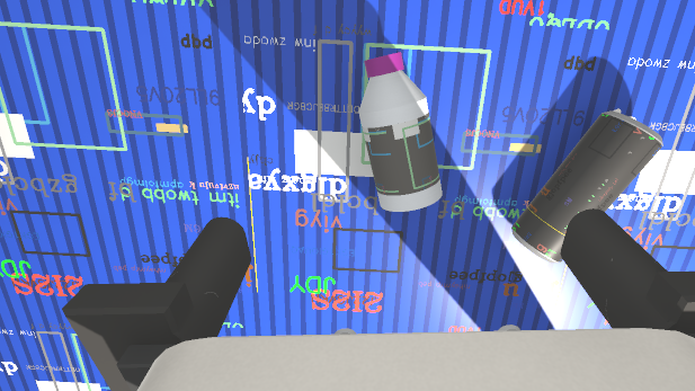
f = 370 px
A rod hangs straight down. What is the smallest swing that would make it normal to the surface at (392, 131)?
8 degrees
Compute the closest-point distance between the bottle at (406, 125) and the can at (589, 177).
8.0 cm
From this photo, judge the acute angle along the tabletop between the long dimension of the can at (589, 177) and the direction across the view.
61 degrees
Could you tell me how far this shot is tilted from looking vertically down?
21 degrees
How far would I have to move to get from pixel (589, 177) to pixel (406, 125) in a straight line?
16.0 cm
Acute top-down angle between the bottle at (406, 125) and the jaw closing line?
79 degrees
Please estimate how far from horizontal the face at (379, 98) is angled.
40 degrees
